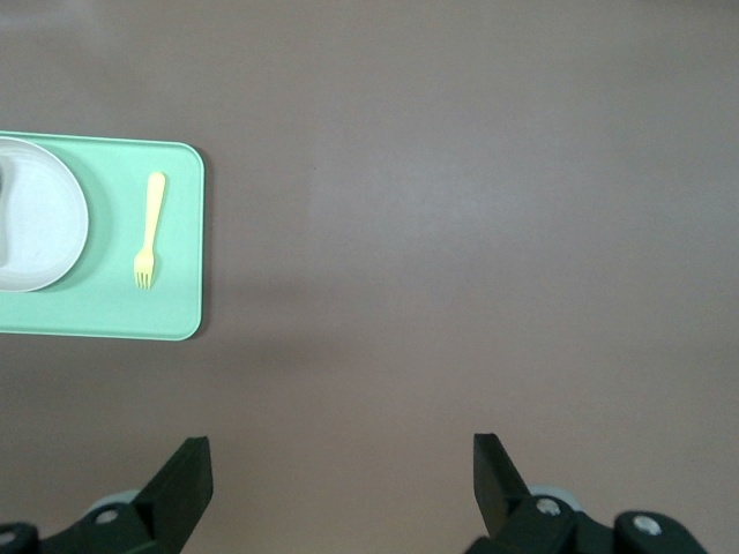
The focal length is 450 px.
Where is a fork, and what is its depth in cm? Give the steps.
Pixel: (155, 189)
Edges: (140, 288), (156, 172)
Apparent size = √((156 − 140)² + (288 − 172)²) = 117 px
Real size ≈ 15.7 cm
Depth = focal length × real size / apparent size = 450 × 15.7 / 117 = 60.4 cm
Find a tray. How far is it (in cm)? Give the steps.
Pixel: (96, 300)
Edges: (98, 336), (102, 138)
Apparent size = √((102 − 98)² + (336 − 138)²) = 198 px
Real size ≈ 26.6 cm
Depth = focal length × real size / apparent size = 450 × 26.6 / 198 = 60.5 cm
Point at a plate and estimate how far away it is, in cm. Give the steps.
Pixel: (42, 199)
Edges: (43, 149), (43, 286)
Apparent size = 286 − 149 = 137 px
Real size ≈ 18.0 cm
Depth = focal length × real size / apparent size = 450 × 18.0 / 137 = 59.1 cm
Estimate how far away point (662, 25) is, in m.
0.594
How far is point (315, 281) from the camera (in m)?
0.617
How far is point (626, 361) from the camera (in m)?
0.642
